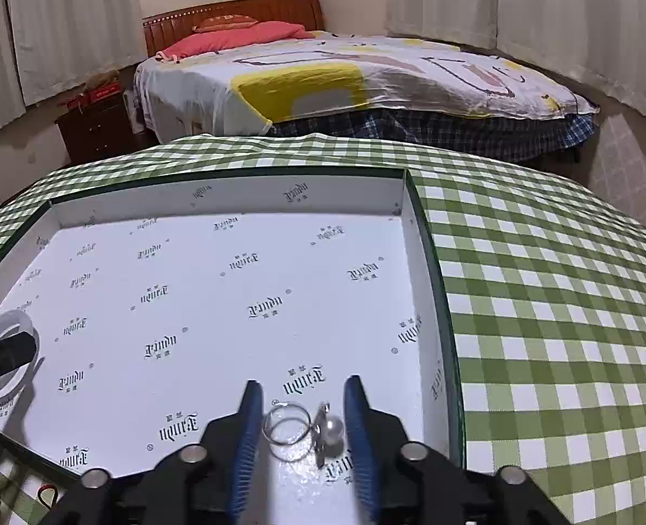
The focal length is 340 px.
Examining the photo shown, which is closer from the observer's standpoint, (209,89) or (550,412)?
(550,412)

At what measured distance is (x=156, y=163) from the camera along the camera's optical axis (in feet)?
1.161

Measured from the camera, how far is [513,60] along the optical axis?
1.167 metres

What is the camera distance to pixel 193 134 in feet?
2.147

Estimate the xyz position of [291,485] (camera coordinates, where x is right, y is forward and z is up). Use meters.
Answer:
(-0.011, 0.104, -0.082)

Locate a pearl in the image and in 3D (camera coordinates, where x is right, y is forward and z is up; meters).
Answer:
(306, 434), at (-0.006, 0.121, -0.068)

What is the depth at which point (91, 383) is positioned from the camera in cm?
13.5

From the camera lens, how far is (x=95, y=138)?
163.3 cm

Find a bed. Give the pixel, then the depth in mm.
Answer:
[354,81], 490 mm

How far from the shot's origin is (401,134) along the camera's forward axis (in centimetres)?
57.3

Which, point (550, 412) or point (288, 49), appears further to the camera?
point (288, 49)

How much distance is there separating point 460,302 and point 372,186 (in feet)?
0.326

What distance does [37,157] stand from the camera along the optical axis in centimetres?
167.9

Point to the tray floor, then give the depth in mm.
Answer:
[203, 303], 178 mm

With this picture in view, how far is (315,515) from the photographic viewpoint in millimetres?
95

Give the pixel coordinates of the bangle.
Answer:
(31, 328)

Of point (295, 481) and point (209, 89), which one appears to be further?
point (209, 89)

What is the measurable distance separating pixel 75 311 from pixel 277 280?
13.9 centimetres

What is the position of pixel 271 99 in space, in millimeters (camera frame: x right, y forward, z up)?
(-70, 448, 242)

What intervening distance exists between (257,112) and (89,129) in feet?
6.085

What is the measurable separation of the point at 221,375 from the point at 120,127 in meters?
2.177
